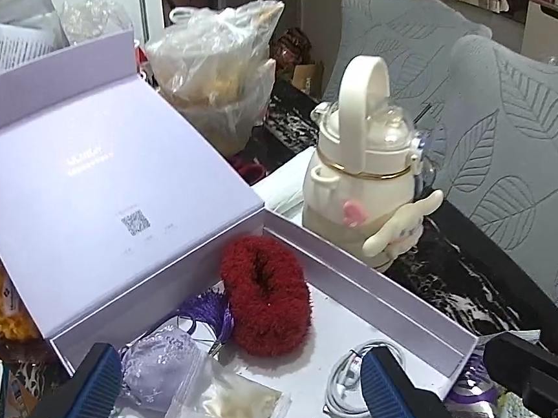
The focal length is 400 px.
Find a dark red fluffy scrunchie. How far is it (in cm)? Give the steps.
Location: (265, 285)
Edge pixels: (229, 302), (307, 288)
Size in pixels = √((307 - 229)² + (302 - 288)²) = 79 px
Real size ≈ 6.1 cm
Distance from the camera = focal length · real size / size in pixels = 400 · 6.1 / 79 = 30.9 cm
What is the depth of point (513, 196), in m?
0.433
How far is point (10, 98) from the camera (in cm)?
32.4
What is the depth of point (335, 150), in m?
0.285
